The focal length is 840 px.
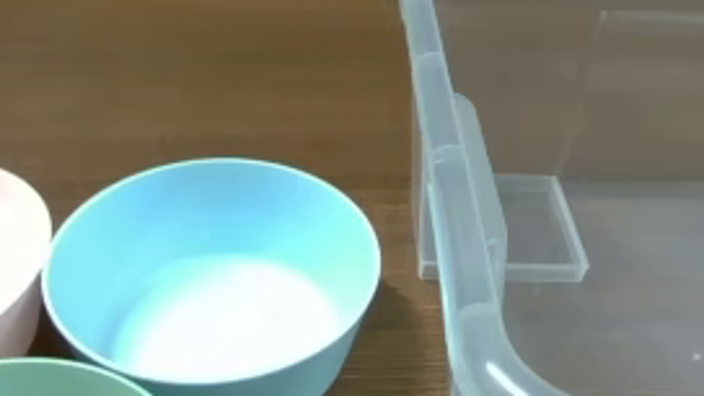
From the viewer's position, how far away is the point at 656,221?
0.408 meters

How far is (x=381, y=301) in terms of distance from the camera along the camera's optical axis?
14.13 inches

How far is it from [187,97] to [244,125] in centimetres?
4.5

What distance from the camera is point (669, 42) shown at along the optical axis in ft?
1.250

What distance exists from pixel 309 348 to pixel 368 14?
0.319m

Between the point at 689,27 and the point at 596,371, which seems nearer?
the point at 596,371

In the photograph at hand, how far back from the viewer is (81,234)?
322mm

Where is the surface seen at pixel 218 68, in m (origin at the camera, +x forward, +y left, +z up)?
(0.518, 0.082, 0.080)

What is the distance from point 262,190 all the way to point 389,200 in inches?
3.13

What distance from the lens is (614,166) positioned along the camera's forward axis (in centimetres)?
42.3

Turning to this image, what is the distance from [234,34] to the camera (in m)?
0.554

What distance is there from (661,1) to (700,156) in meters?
0.090

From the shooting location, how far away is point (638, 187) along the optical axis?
0.426 m

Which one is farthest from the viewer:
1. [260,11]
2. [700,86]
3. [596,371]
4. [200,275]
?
[260,11]

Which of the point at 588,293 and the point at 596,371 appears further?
the point at 588,293

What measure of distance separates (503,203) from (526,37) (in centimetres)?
8.2

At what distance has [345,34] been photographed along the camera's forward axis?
0.561 meters

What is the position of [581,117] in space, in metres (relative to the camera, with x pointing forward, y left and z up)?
(0.406, -0.112, 0.039)

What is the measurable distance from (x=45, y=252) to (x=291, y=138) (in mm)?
175

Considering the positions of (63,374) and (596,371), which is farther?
(596,371)

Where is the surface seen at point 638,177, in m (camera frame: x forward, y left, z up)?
(0.425, -0.146, 0.011)

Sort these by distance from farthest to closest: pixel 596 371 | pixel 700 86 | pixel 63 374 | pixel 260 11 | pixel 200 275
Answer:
pixel 260 11 > pixel 700 86 > pixel 200 275 > pixel 596 371 > pixel 63 374

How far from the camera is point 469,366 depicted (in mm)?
137
